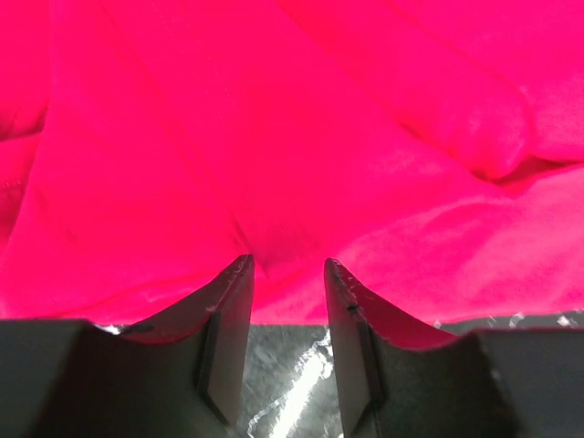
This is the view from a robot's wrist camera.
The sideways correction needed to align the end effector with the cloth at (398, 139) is 0.05 m to the right.
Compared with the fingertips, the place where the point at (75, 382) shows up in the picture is lower.
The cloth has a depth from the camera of 0.16 m.
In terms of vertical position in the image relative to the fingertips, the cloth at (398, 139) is further up.
